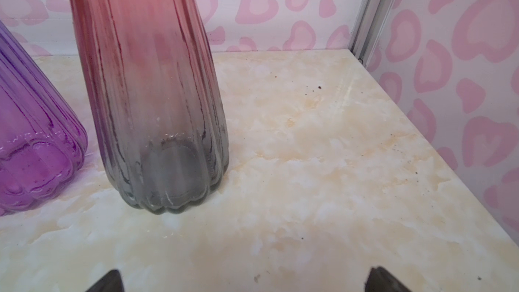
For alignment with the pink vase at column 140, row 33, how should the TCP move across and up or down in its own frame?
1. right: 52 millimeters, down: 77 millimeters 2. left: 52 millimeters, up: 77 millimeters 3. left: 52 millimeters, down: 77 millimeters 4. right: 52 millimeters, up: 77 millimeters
2
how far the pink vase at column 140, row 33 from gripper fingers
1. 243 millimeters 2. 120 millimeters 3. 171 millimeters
2
